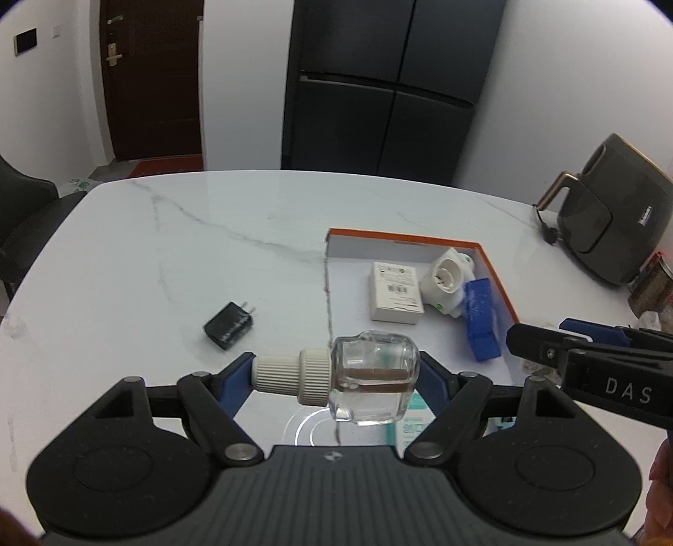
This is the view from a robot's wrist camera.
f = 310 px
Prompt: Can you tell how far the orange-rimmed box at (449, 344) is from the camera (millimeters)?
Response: 354 millimeters.

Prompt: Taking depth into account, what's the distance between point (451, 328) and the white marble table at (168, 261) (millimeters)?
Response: 379 millimeters.

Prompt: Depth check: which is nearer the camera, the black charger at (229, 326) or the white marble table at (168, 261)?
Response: The black charger.

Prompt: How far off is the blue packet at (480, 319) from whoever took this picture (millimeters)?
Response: 317 millimeters.

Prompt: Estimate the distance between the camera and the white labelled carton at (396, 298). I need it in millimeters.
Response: 357 millimeters.

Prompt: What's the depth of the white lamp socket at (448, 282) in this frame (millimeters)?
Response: 371 millimeters.

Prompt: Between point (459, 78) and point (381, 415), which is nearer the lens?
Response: Point (381, 415).

